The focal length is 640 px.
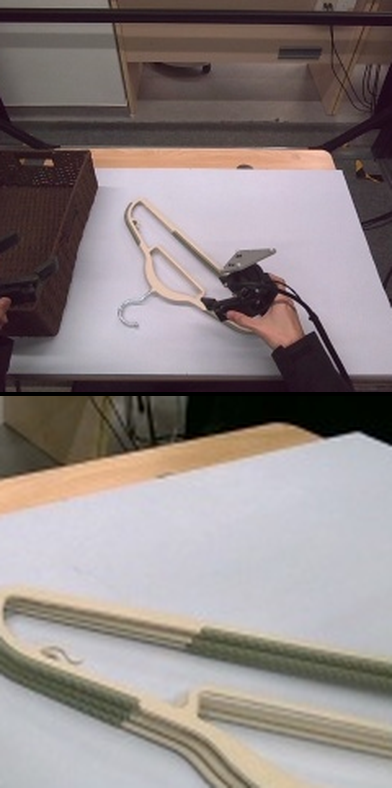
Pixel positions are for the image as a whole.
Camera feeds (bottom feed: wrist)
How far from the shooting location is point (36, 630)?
0.396m

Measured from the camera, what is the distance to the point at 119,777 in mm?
316

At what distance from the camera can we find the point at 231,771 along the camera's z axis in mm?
330

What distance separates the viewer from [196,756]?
0.335 meters

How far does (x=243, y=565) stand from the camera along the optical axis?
50.4 cm

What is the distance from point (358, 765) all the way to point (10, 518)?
0.309 m

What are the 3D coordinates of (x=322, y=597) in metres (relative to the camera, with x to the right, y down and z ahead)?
(0.086, 0.004, 0.487)

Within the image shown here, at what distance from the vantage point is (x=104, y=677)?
0.362 metres

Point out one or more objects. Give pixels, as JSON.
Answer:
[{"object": "hanger", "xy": [181, 703]}]

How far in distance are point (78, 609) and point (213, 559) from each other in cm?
13.6

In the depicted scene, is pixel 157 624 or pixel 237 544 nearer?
pixel 157 624

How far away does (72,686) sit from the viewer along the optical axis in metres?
0.350

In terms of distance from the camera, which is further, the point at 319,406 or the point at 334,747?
the point at 319,406

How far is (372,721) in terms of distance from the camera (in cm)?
39.0

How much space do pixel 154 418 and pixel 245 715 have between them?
6.042 feet

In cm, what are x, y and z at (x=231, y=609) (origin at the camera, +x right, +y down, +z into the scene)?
(2.2, 1.2, 45.5)

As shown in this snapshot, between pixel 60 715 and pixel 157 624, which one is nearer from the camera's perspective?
pixel 60 715

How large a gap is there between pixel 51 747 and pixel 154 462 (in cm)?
42.1
